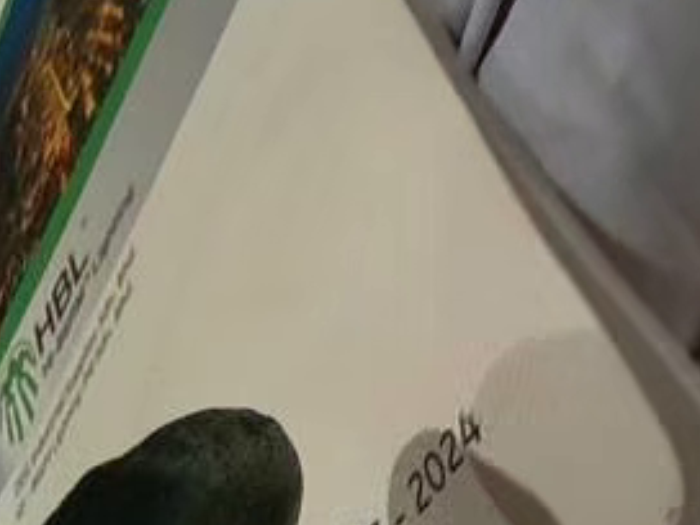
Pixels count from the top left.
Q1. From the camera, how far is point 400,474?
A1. 12.7cm.

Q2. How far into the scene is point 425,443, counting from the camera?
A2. 12.4cm.

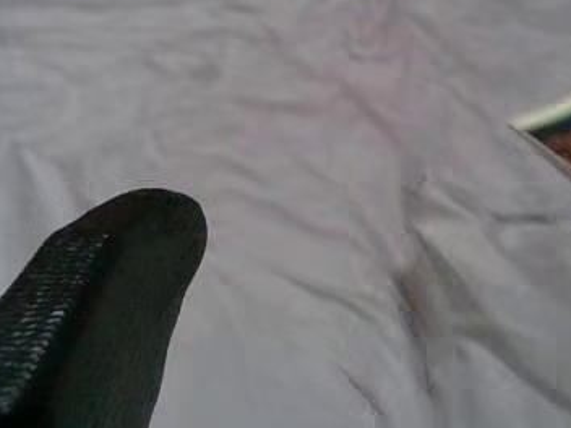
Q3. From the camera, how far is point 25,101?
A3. 67.8cm.

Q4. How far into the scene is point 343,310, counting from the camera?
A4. 42.7cm.

